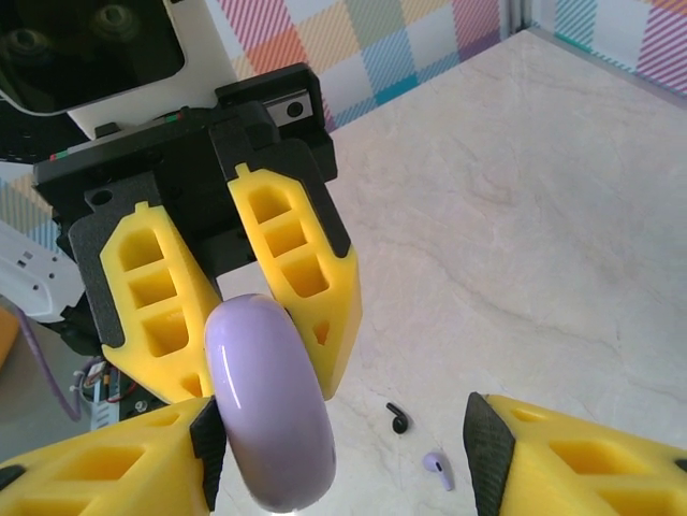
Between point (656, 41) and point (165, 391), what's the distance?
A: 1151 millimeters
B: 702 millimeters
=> B: 702 millimeters
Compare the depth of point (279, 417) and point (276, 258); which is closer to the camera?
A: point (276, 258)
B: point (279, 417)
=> B: point (279, 417)
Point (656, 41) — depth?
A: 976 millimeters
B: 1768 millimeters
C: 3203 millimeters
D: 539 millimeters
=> D: 539 millimeters
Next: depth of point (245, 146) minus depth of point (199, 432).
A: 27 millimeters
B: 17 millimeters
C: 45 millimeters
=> C: 45 millimeters
